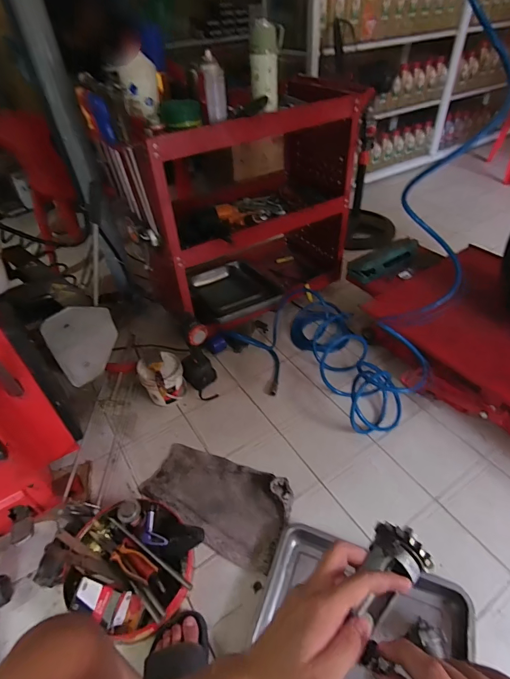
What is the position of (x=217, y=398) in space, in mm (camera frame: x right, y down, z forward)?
(-116, 184, 1172)

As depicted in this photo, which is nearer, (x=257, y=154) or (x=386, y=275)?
(x=386, y=275)

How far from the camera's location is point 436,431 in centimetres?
104.0

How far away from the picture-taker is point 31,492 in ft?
2.97

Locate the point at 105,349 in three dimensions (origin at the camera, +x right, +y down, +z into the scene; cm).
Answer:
(-39.9, 2.6, 101.1)

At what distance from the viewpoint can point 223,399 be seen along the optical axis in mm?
1170

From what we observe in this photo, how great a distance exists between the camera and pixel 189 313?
1159mm

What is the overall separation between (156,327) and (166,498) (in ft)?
2.60

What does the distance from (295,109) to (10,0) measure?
0.73m

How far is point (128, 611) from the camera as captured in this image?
0.74 metres

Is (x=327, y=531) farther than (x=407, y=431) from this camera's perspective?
No

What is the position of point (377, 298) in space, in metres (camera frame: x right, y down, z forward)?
(0.395, -0.130, 1.210)

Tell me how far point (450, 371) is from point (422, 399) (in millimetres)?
176

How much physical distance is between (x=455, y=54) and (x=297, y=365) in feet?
6.91

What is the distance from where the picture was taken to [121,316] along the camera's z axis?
1456mm

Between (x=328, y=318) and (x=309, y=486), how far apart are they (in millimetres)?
540

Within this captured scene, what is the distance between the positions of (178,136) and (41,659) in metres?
0.95

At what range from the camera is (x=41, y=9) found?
91.9cm

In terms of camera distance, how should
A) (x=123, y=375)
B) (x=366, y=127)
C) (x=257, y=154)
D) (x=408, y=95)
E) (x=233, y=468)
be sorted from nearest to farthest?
(x=233, y=468), (x=123, y=375), (x=366, y=127), (x=257, y=154), (x=408, y=95)

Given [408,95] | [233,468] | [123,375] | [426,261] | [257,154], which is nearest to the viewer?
[233,468]

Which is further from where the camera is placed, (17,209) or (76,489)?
(17,209)

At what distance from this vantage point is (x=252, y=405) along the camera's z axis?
115.5 cm

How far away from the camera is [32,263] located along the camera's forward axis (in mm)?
1177
